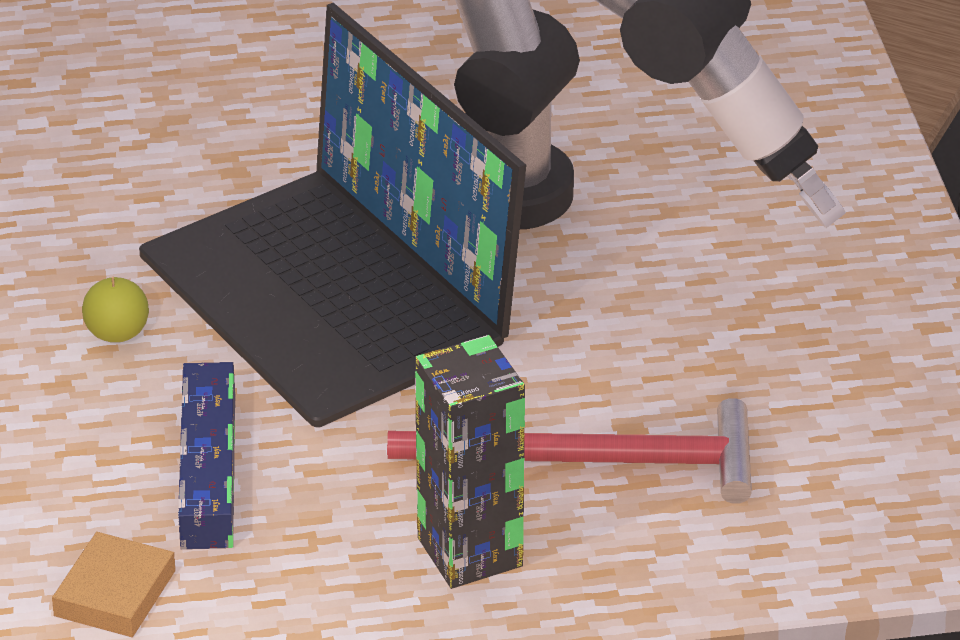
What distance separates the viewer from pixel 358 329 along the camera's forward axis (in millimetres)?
3246

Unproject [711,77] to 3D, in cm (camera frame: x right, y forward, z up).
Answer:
(20.5, 314.1, 21.5)

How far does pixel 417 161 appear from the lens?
128.69 inches

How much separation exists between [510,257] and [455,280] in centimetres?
10.5

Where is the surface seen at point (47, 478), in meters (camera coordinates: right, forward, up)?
(-0.380, 3.106, -0.139)

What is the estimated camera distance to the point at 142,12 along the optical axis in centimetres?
366.2

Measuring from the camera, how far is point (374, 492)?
3.092m

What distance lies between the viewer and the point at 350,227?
3362mm

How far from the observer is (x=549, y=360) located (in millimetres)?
3231

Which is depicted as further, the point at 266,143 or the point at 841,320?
the point at 266,143

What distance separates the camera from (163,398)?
318.9 cm

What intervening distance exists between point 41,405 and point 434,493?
1.382ft

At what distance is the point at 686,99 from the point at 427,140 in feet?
1.308

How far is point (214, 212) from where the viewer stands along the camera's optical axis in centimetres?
340.1

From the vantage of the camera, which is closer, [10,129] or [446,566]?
[446,566]

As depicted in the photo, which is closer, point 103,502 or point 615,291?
point 103,502

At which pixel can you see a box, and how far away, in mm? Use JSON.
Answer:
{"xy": [207, 456], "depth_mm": 3068}

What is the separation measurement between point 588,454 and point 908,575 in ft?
0.992
